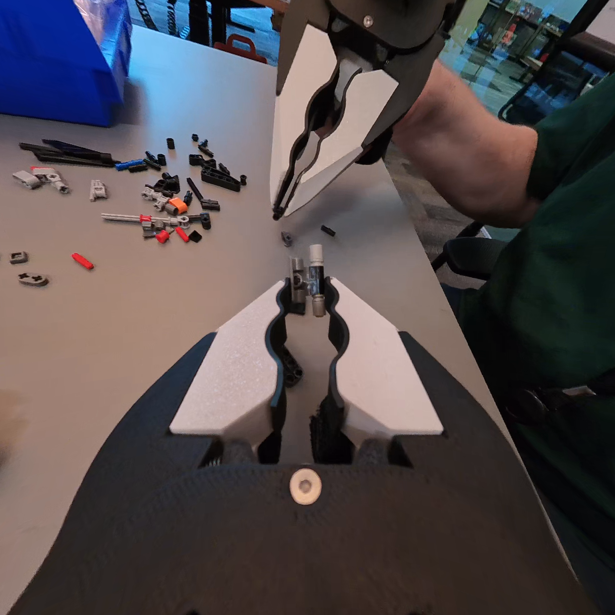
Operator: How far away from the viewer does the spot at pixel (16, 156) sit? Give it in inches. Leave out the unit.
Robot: 8.5
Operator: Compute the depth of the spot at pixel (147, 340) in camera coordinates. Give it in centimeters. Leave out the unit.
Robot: 16.9
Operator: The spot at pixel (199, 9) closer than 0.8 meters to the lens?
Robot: No.
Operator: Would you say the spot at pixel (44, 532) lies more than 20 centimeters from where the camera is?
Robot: No.
